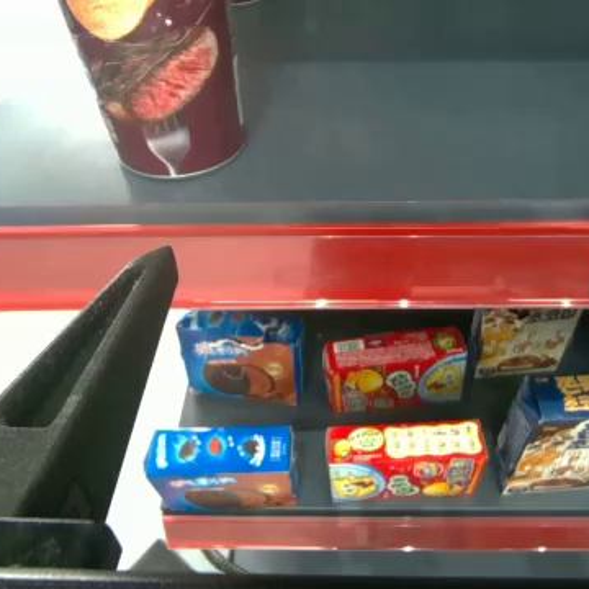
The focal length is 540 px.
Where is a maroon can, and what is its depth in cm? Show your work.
Position in the image: (154, 43)
Opposite edges: (97, 91), (234, 76)
Apparent size = sqrt((234 - 97)^2 + (91 - 76)^2) = 138 px
True size ≈ 5.8 cm
Distance from the camera = focal length * true size / apparent size = 540 * 5.8 / 138 = 22.7 cm
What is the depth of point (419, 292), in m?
0.243
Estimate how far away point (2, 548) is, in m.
0.063
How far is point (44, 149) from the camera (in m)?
0.265
